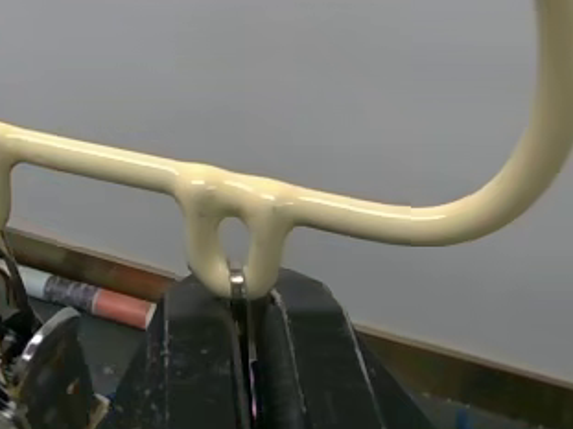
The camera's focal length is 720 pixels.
Checking: how far is the spot at column 491, row 212 from my camera right now (mm)? Roughly is fine.
82
If I'm looking through this camera, how far away is the spot at column 269, row 391 (mm)? Roughly is fine.
75
What depth would a depth sensor at the camera report for the end clip @ column 240, row 275 (mm)? Roughly is fine.
89
